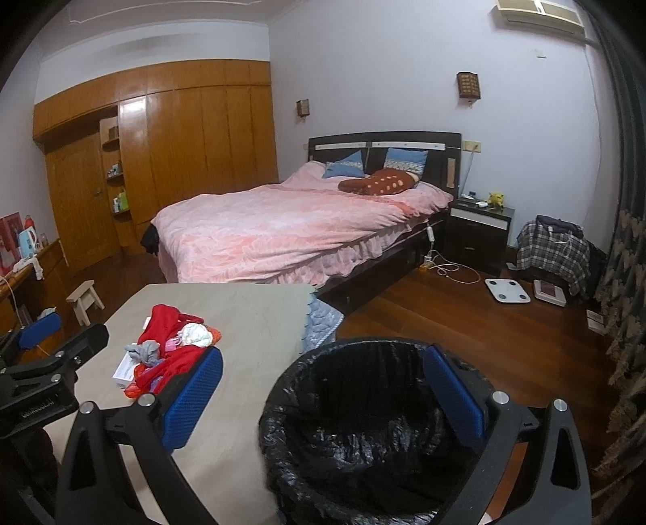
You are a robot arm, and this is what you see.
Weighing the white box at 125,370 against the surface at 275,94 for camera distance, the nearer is the white box at 125,370.
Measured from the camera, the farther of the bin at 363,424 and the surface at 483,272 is the surface at 483,272.
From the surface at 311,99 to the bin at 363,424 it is 340cm.
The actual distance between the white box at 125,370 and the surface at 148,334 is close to 9cm.
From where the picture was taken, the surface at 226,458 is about 24cm away.
